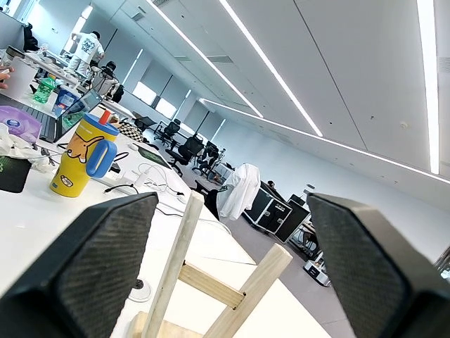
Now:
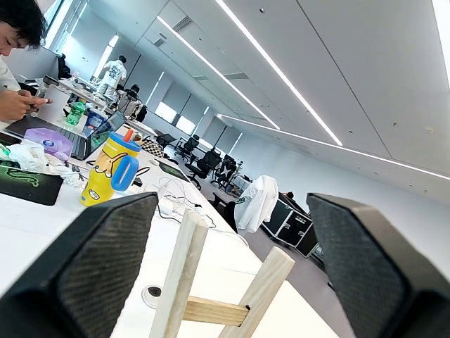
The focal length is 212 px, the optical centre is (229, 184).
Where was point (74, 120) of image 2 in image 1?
[43, 98]
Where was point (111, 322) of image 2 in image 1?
on the gripper
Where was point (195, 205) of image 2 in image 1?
[177, 194]
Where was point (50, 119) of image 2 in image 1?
[14, 95]
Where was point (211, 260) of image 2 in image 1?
[194, 249]
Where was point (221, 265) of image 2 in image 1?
[204, 254]
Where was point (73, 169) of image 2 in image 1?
[42, 152]
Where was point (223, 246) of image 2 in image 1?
[206, 234]
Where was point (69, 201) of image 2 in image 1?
[39, 187]
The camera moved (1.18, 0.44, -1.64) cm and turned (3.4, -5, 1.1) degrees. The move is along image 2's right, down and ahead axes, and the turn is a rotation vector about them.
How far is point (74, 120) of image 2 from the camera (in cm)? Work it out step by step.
In image 1: (43, 98)
Lens distortion: small
Corrected for the turn = (43, 98) rotated by (-3.4, 5, -1.1) degrees = (75, 121)
Parallax in x = 75 - 74 = 1 px, too small to triangulate
Estimated depth ≈ 121.7 cm
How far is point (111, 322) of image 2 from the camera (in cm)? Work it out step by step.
In image 1: it moves with the camera, so can't triangulate
Estimated depth ≈ 6.5 cm
